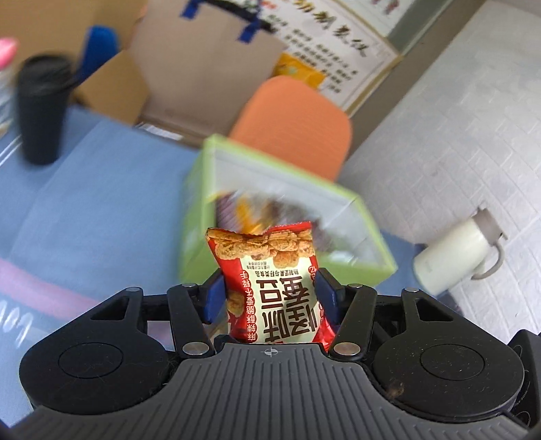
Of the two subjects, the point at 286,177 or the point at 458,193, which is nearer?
the point at 286,177

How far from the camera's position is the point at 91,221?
23.7 centimetres

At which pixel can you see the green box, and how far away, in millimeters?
[200, 191], 256 millimeters

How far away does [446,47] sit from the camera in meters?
0.741

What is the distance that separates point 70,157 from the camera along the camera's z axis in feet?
0.855

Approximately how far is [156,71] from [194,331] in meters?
0.747

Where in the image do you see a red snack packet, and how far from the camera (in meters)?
[269, 277], 0.135 meters

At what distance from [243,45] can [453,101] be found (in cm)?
77.2

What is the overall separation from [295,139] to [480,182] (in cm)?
59.5

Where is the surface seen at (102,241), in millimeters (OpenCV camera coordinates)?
(-180, 24, 232)

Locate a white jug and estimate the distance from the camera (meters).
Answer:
(454, 253), 0.511 meters

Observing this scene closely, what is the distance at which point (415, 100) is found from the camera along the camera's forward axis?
88.4cm

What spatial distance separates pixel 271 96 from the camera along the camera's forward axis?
2.057ft

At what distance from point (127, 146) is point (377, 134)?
1.043m

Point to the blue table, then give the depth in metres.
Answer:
(97, 204), 0.253 metres

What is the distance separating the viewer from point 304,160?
0.745m

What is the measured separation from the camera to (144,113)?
2.170 ft

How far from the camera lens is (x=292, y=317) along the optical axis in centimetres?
12.9

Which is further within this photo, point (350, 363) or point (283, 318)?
point (283, 318)

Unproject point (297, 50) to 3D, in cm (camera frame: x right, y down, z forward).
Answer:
(9.9, -63.5, 81.3)

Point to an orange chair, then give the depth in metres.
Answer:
[296,115], 0.672 metres

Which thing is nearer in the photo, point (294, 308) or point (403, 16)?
point (294, 308)

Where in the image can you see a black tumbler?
[42, 108]
